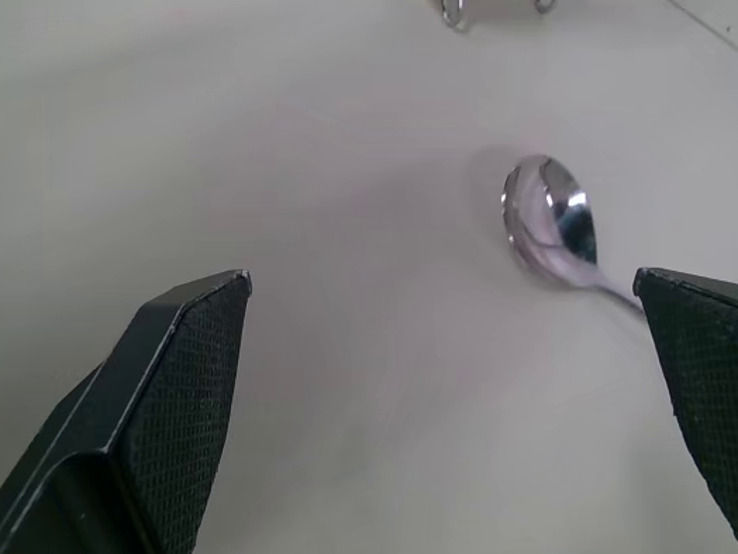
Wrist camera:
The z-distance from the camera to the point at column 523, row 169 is 0.210 metres.
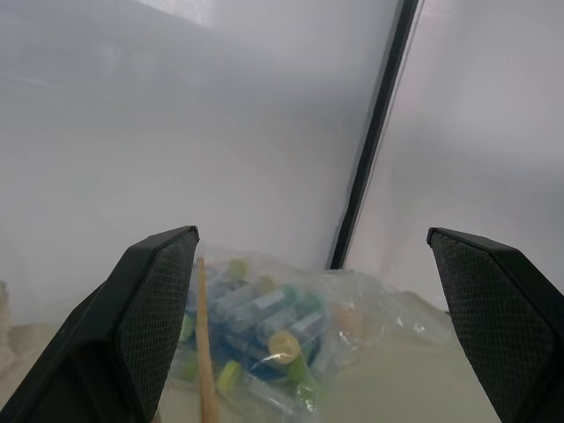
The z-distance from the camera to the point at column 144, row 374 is 0.068 metres.
